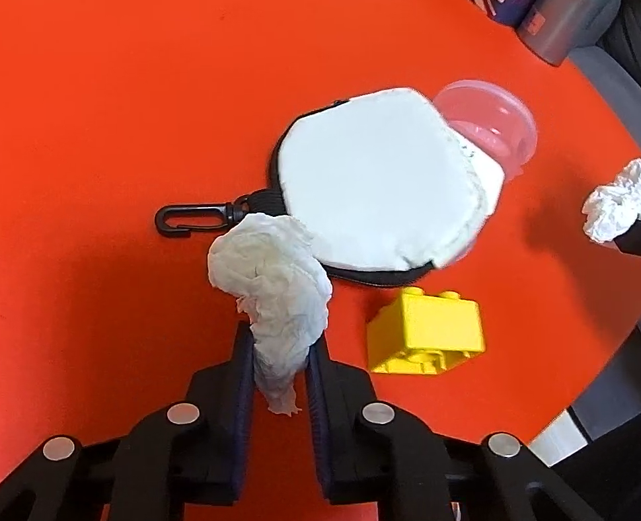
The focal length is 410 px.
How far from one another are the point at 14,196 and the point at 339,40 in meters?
0.223

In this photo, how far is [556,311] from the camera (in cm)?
19.7

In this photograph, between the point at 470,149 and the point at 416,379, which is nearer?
the point at 416,379

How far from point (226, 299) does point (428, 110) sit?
0.110 metres

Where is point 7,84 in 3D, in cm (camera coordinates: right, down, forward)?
(-16.8, -9.4, 15.6)

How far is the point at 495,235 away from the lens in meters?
0.207

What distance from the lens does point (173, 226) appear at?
152 mm

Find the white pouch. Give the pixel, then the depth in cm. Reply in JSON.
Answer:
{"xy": [375, 184], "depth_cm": 14.9}

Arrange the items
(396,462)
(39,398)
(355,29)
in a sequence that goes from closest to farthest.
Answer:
(396,462), (39,398), (355,29)

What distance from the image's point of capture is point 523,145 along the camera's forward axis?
7.24 inches

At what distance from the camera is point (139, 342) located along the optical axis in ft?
0.424

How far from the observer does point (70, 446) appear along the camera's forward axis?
0.208 feet

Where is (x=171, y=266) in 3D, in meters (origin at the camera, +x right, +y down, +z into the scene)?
(-0.056, 0.003, 0.145)

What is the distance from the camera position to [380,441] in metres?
0.075

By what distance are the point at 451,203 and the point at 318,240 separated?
0.051 m

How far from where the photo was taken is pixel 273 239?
0.372 feet

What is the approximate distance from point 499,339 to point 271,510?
12.4 centimetres

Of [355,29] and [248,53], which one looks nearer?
[248,53]
